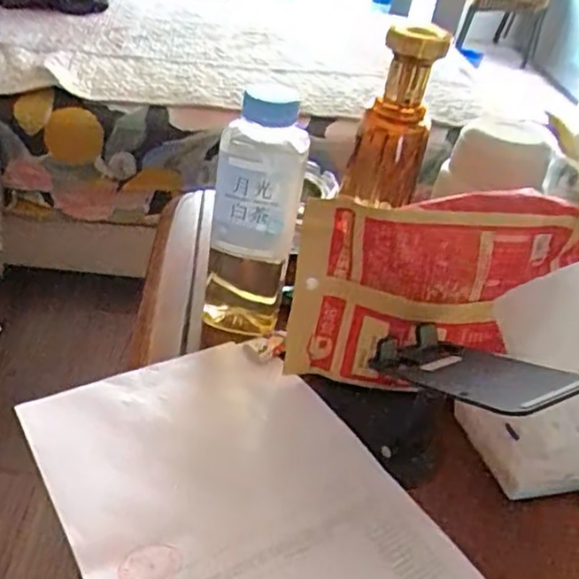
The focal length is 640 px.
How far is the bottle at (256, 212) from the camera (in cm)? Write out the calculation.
Endpoints: (273, 84), (235, 340)
Physical span ≈ 21.3 cm
Span in pixels = √((273 - 235)² + (340 - 84)²) = 259 px
Distance = focal length × physical span / span in pixels = 640 × 21.3 / 259 = 52.6 cm
